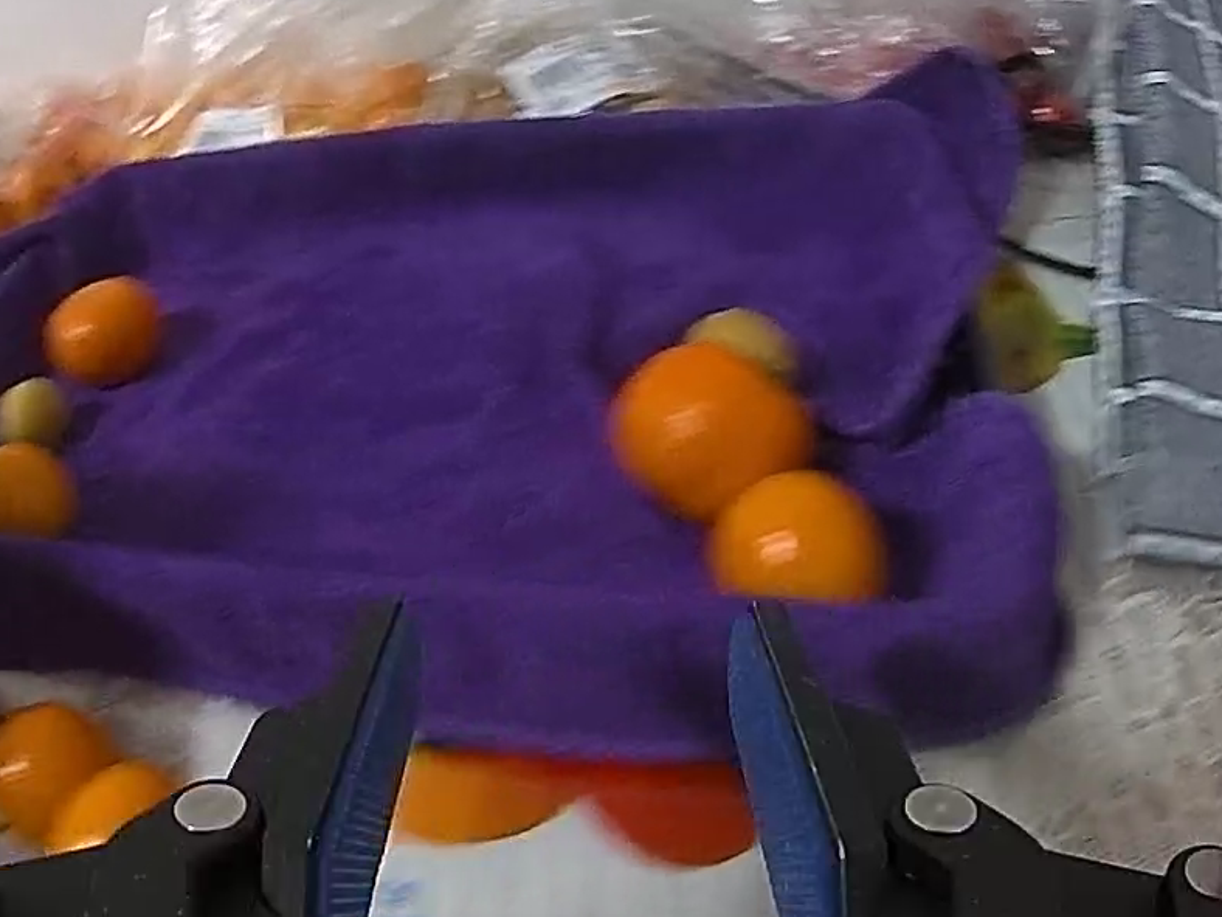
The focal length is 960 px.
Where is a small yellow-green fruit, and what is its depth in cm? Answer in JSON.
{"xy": [33, 410], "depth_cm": 27.4}
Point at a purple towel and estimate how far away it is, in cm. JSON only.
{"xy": [403, 326], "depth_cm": 30.3}
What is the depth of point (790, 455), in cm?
19.8
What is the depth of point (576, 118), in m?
0.331
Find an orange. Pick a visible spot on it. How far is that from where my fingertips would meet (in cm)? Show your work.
Where the fingertips would meet: pixel (581, 646), depth ≈ 12.9 cm
Orange: pixel (706, 424), depth ≈ 19.8 cm
Forward = object depth − fingertip depth = 19.8 − 12.9 = 6.9 cm
Right of the fingertips ≈ 2.6 cm
Down from the fingertips ≈ -2.8 cm
Distance = √(forward² + right² + down²) = √(6.9² + 2.6² + (-2.8)²) = 7.9 cm
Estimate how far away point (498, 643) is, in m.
0.171
